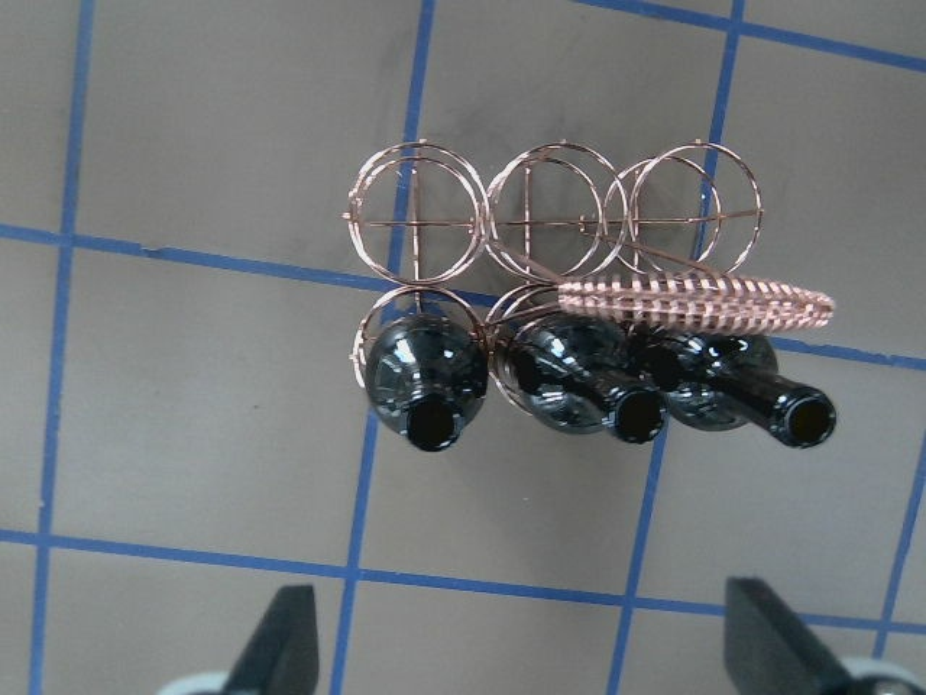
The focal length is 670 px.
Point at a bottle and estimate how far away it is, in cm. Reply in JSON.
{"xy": [428, 351], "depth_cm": 35.9}
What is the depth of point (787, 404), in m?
0.297
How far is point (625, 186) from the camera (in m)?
0.524
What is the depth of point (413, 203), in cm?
51.4
